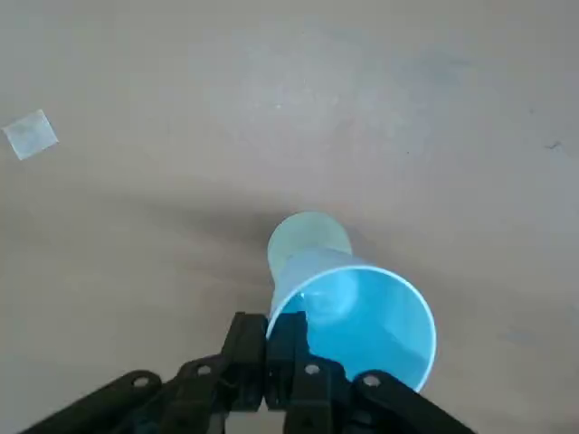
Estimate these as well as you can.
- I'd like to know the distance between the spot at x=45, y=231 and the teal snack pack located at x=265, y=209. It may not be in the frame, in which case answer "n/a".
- n/a
- Point to the green cup. It may not be in the frame, in which case answer "n/a".
- x=308, y=236
